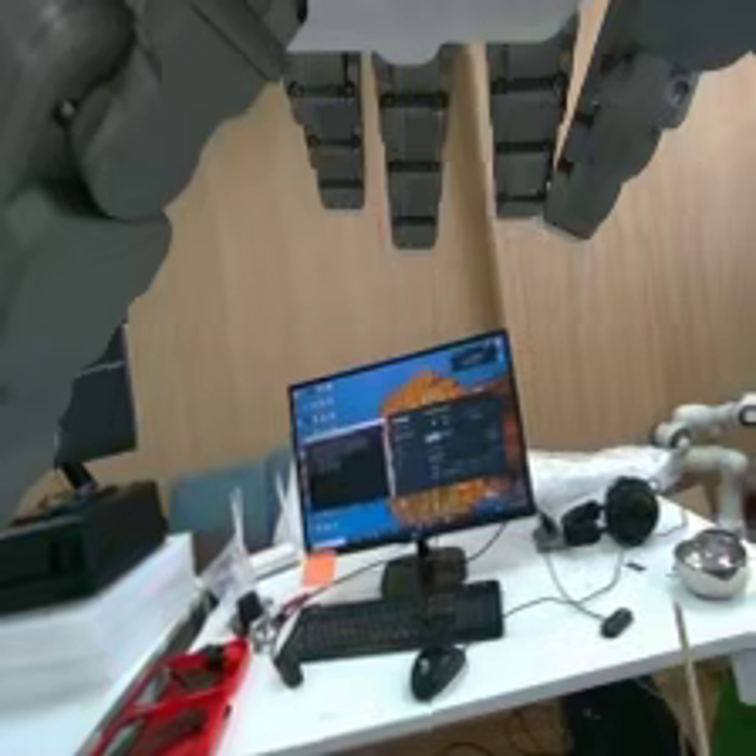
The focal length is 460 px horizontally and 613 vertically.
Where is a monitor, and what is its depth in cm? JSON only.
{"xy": [423, 443], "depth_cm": 109.4}
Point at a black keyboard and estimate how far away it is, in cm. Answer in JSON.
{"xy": [470, 612], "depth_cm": 89.2}
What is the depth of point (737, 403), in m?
2.478
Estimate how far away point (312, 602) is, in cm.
112.2
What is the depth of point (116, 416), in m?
1.106
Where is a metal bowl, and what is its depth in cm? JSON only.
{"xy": [713, 561], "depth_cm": 79.2}
